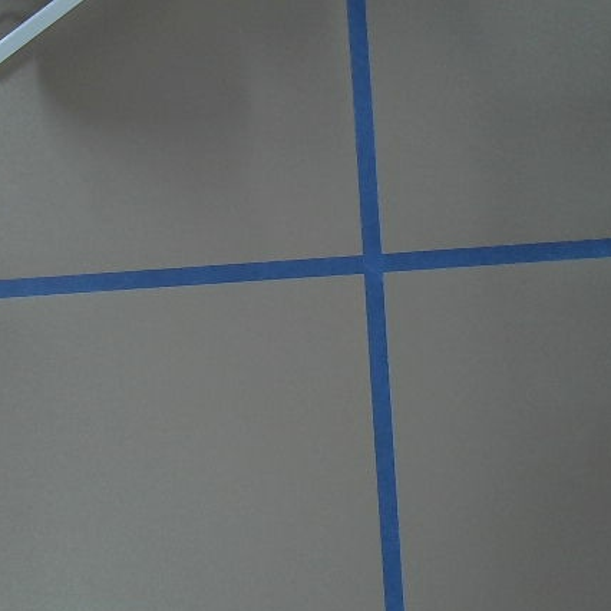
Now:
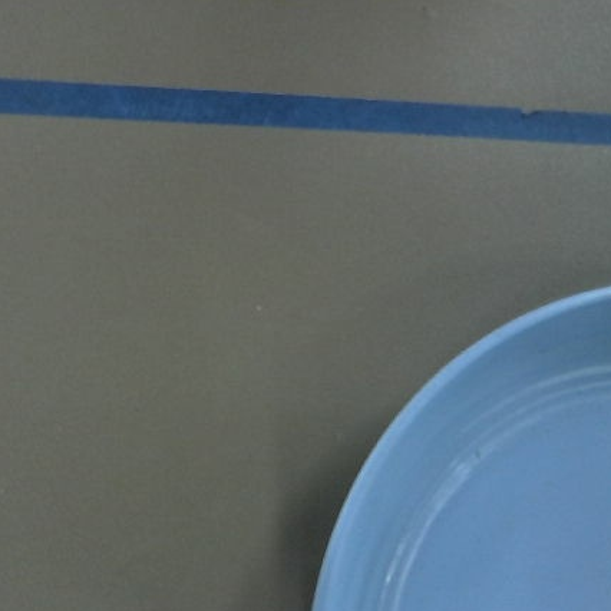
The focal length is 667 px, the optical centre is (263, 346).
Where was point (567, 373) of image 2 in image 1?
out of view
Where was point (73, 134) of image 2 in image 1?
[577, 267]
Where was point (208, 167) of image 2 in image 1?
out of view
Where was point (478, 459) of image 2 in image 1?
out of view
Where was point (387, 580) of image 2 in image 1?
out of view
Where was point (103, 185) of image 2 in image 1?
[594, 292]
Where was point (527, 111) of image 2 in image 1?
out of view
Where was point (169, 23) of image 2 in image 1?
out of view
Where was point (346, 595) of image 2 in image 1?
out of view
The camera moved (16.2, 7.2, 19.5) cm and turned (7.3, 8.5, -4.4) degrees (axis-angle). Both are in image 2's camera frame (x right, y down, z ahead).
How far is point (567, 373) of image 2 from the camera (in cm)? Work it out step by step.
Same point in image 1: out of view, so can't triangulate
Estimated depth ≈ 17.6 cm
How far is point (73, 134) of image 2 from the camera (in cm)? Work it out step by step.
Same point in image 1: (577, 267)
Lens distortion: small
Without the rotation = (577, 267) rotated by (-7.3, -8.5, 4.4) degrees = (464, 374)
Disparity in x = 464 - 73 = 391 px
Pixels from centre = 464 - 263 = 201 px
Depth = (focal length · move right - pixels from centre · move ahead) / disparity = (667 · 16.2 - 201 · 19.5) / 391 = (10805.4 - 3919.5) / 391 = 6885.9 / 391 = 17.6 cm
